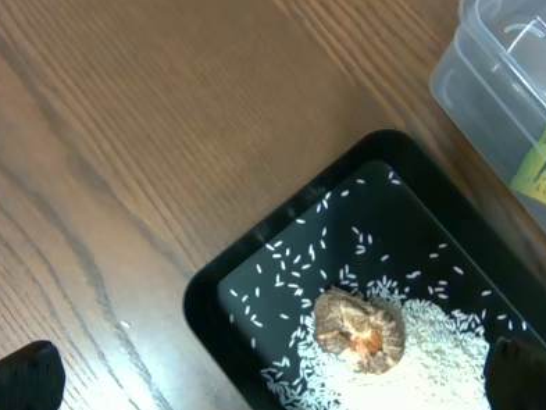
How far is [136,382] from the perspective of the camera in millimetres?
309

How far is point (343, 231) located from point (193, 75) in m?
0.17

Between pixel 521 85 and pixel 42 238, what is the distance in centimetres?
32.8

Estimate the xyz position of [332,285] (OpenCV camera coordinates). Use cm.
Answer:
(4.2, 5.7, 31.7)

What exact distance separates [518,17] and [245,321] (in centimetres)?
31.5

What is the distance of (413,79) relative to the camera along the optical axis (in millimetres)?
351

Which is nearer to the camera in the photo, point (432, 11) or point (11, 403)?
point (11, 403)

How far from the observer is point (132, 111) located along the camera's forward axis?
0.34 meters

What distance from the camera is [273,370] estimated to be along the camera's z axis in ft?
1.01

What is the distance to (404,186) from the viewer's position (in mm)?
330

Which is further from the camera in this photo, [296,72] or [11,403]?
[296,72]

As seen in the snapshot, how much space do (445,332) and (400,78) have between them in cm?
19.3

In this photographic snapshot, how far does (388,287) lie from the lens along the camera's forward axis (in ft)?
1.04

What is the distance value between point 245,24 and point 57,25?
0.15 metres

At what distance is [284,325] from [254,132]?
0.468ft

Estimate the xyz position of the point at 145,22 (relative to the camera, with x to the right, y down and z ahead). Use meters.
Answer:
(-0.102, -0.145, 0.358)

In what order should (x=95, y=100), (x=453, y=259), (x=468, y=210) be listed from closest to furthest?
(x=468, y=210) < (x=453, y=259) < (x=95, y=100)

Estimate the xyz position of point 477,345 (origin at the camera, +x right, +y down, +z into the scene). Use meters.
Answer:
(0.142, 0.097, 0.311)

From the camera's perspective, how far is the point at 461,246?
0.32m

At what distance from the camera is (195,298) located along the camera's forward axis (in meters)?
0.31

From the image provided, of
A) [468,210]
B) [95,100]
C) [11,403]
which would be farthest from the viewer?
[95,100]

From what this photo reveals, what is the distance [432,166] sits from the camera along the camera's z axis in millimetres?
299

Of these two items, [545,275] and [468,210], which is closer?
[468,210]
